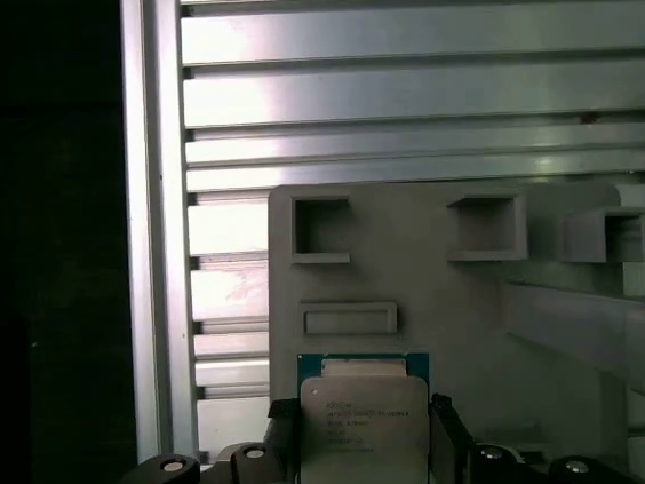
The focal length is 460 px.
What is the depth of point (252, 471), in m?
0.101
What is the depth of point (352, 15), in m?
0.287
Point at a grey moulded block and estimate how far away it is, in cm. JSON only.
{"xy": [488, 216], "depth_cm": 27.7}
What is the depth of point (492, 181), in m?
0.285
